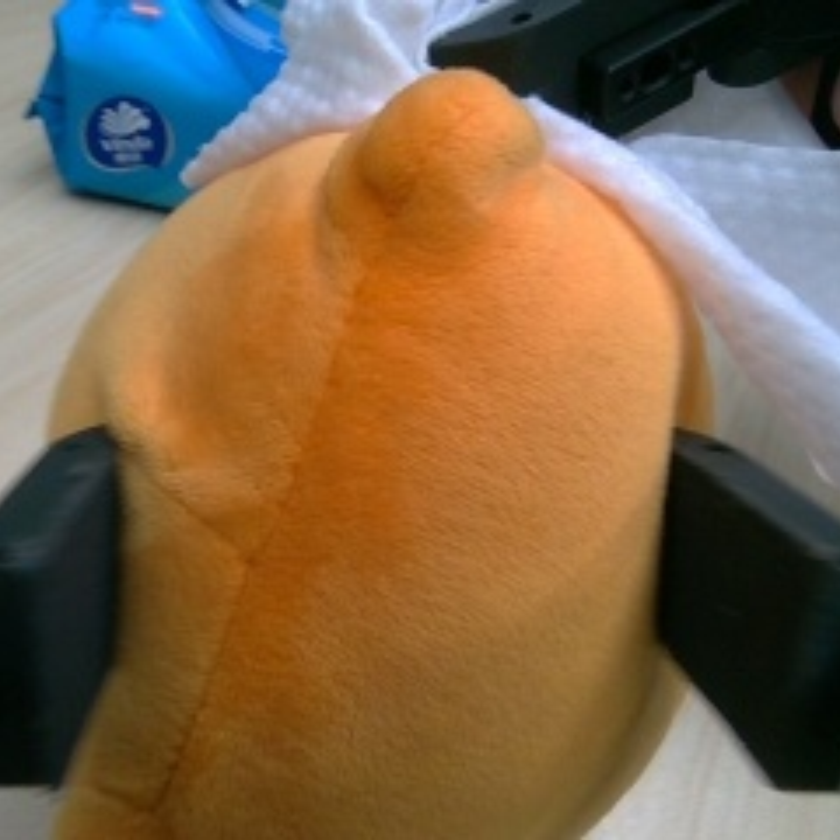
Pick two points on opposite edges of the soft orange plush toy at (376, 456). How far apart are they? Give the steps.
Real span ≈ 5.8 cm
Endpoints: (124, 456), (666, 456)
Span in pixels = 666 - 124 = 542 px
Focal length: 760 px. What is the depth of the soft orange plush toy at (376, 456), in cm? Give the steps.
Distance from the camera = focal length · real span / span in pixels = 760 · 5.8 / 542 = 8.1 cm
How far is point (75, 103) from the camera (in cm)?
28.3
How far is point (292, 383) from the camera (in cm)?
7.7
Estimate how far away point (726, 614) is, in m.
0.075
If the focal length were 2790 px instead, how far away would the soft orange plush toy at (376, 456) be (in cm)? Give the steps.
Distance from the camera = focal length · real span / span in pixels = 2790 · 5.8 / 542 = 29.9 cm
